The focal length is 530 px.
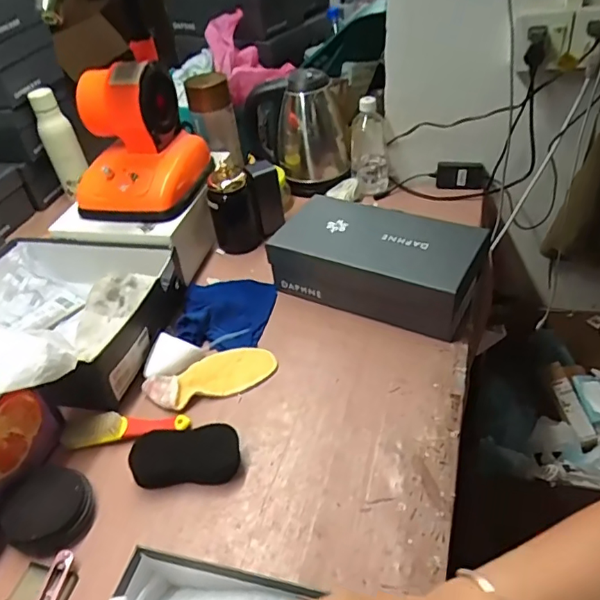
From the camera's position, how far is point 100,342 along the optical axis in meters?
0.785

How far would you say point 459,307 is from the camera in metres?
0.741

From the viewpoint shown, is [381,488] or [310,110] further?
[310,110]

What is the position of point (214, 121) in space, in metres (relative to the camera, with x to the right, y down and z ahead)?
(-0.163, -0.338, 1.013)

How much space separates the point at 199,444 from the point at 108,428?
0.128m

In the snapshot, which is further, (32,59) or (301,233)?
(32,59)

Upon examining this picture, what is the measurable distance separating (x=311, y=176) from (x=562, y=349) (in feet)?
2.270

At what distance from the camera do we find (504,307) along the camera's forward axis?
113.6 cm

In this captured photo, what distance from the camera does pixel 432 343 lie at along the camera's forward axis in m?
0.756

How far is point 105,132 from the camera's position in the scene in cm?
86.2

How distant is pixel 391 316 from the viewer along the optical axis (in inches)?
30.14

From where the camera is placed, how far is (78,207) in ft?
2.878

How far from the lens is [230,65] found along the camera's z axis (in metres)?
1.068

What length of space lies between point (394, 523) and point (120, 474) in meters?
0.320

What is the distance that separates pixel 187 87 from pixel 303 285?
445mm

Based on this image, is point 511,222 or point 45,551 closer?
point 45,551

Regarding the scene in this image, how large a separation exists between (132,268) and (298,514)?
494 millimetres

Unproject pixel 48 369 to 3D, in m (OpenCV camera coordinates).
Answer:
(-0.278, 0.076, 0.588)

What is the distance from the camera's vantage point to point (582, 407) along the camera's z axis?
42.40 inches

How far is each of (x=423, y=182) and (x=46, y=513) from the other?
2.829ft

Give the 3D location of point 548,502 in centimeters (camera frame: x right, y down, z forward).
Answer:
(37.9, 30.8, 81.2)

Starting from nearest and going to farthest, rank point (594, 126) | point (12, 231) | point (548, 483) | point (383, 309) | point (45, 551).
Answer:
1. point (45, 551)
2. point (383, 309)
3. point (548, 483)
4. point (594, 126)
5. point (12, 231)

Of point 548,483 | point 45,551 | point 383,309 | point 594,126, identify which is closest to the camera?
point 45,551
